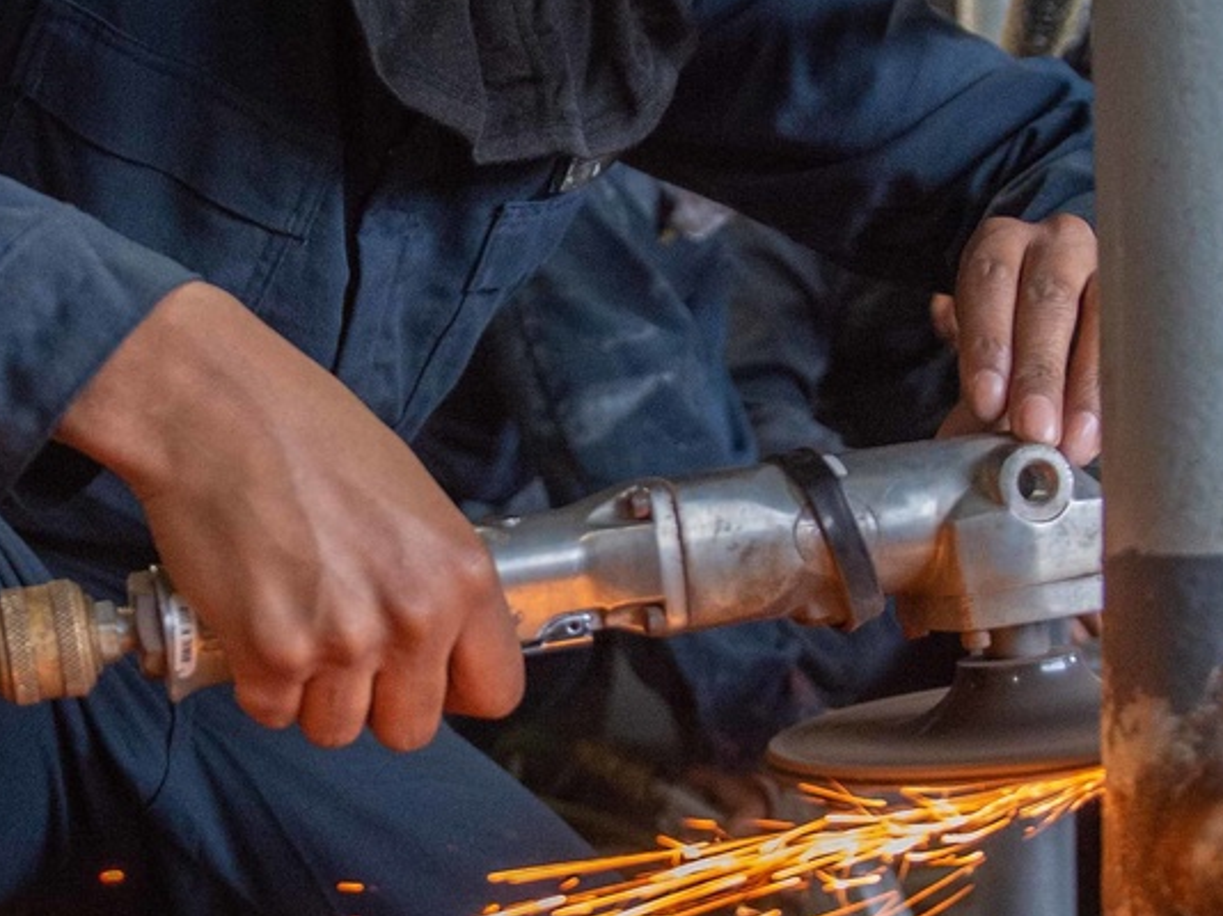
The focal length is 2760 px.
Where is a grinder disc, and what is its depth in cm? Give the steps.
Position in the image: (956, 729)
Endpoints: (766, 763), (1098, 701)
Size in the image = √((1098 − 766)² + (763 − 701)²) = 338 px
Actual size ≈ 12.1 cm
Depth = focal length × actual size / size in the image = 2760 × 12.1 / 338 = 98.8 cm
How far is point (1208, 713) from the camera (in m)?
0.72
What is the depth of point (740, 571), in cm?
100.9
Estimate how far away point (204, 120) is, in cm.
117.7
